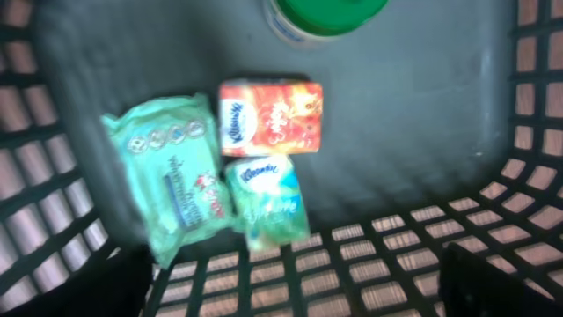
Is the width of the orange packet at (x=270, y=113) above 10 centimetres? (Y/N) N
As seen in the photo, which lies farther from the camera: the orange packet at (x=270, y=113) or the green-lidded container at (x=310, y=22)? the orange packet
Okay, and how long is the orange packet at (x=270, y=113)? 7.7 centimetres
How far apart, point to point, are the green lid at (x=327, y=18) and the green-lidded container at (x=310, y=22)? 0.9 centimetres
